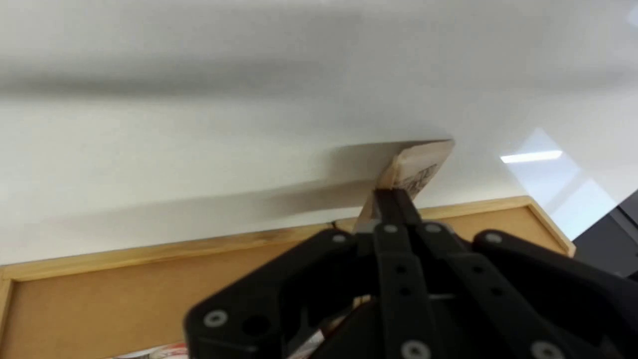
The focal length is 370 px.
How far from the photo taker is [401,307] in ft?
0.27

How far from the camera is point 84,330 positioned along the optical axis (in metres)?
0.15

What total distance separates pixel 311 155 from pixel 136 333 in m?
0.11

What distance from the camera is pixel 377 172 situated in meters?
0.20

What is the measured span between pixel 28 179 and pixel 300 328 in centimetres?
11.5

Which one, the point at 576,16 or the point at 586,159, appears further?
the point at 586,159

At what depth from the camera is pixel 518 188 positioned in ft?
0.86

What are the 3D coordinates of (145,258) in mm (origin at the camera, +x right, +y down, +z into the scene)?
(-87, 38, 180)

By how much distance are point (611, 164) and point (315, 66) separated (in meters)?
0.27

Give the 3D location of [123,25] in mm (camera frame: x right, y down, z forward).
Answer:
(-58, -45, 106)

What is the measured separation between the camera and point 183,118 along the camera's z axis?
0.14 m

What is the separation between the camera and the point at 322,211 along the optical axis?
210 millimetres

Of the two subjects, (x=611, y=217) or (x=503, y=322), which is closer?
(x=503, y=322)

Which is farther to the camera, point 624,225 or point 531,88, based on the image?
point 624,225

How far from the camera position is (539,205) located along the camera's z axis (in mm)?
275

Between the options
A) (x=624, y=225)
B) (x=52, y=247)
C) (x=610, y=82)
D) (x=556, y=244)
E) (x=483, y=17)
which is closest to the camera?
(x=483, y=17)

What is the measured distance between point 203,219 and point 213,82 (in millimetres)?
80

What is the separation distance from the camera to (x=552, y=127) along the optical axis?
21.6 centimetres

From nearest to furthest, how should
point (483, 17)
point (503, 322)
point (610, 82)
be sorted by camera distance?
point (503, 322) → point (483, 17) → point (610, 82)

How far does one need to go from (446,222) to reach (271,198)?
12.5 centimetres

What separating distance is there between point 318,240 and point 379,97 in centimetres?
7.1

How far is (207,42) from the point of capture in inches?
4.63

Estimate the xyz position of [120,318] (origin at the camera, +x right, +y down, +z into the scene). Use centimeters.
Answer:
(-8.9, 6.1, 16.2)
